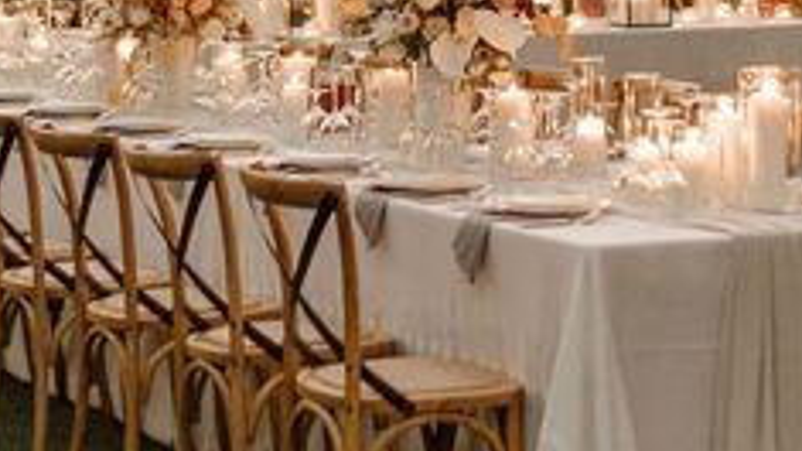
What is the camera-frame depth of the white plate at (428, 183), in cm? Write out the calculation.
Edge pixels: (366, 182), (477, 188)
True span across the view ≈ 26.5 cm
Apparent span = √((477 − 366)² + (188 − 182)²) = 111 px
Focal length ≈ 3180 px
Distance = focal length × true span ÷ apparent span = 3180 × 26.5 ÷ 111 = 759.2 cm
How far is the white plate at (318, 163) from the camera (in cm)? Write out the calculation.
Edge pixels: (262, 161), (363, 167)
True span across the view ≈ 25.5 cm
Apparent span = √((363 − 262)² + (167 − 161)²) = 101 px
Distance = focal length × true span ÷ apparent span = 3180 × 25.5 ÷ 101 = 802.9 cm
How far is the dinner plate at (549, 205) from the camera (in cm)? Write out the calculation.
Edge pixels: (479, 206), (605, 206)
True span across the view ≈ 28.0 cm
Apparent span = 605 − 479 = 126 px
Distance = focal length × true span ÷ apparent span = 3180 × 28.0 ÷ 126 = 706.7 cm
